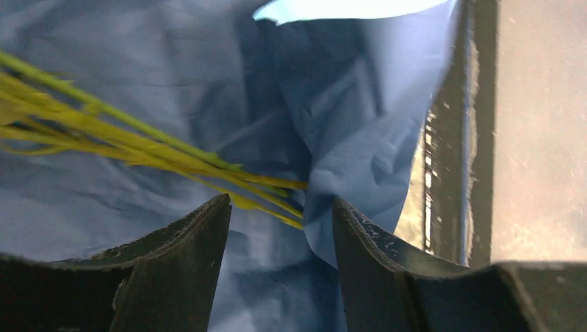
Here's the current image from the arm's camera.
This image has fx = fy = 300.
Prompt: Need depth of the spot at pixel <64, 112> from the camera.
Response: about 14.1 cm

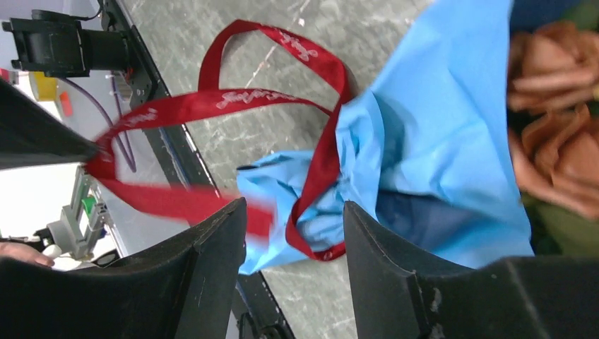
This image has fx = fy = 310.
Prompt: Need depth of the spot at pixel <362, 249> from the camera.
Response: about 9.6 cm

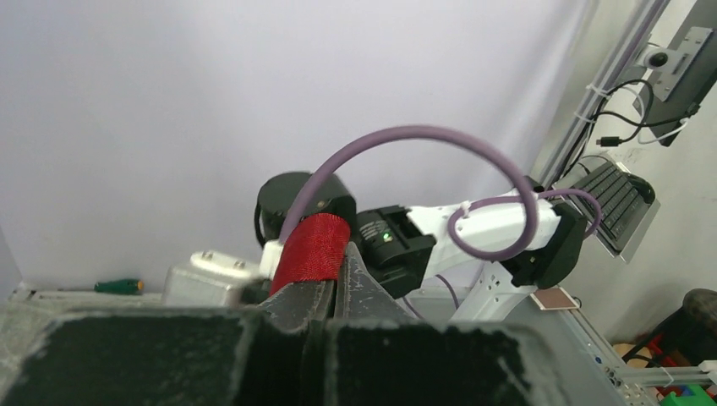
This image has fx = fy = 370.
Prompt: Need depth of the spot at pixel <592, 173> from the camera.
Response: about 83.4 cm

